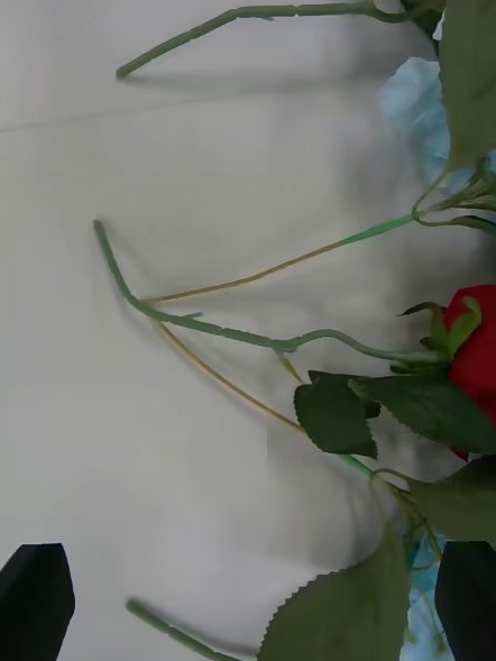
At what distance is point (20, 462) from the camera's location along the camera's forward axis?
0.30 meters

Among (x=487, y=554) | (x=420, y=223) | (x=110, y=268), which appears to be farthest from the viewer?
(x=110, y=268)

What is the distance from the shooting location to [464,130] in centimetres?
20.4

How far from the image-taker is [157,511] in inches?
11.10

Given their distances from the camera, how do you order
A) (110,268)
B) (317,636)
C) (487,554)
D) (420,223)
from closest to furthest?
(487,554) < (317,636) < (420,223) < (110,268)

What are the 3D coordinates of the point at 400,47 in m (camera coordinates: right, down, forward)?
(0.095, -0.177, 0.278)

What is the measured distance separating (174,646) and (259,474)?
0.12m

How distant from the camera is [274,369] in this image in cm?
27.7

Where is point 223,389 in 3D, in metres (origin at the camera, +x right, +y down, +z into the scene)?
(-0.015, 0.038, 0.281)

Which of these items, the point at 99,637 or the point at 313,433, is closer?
the point at 313,433

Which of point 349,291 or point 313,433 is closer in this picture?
point 313,433

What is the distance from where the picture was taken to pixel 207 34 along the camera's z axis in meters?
0.29

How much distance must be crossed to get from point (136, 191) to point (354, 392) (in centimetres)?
19.2

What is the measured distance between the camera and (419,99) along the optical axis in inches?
9.22

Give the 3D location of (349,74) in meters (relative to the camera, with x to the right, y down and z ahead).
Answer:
(0.064, -0.162, 0.281)

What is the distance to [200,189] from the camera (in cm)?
29.0

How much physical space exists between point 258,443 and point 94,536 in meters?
0.13

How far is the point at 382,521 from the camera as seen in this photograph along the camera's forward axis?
263 millimetres

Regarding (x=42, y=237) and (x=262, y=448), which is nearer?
(x=262, y=448)

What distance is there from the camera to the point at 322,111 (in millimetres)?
282

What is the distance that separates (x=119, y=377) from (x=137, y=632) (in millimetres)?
166

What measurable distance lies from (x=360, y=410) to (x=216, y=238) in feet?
0.47

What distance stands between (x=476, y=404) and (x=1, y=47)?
1.263 ft
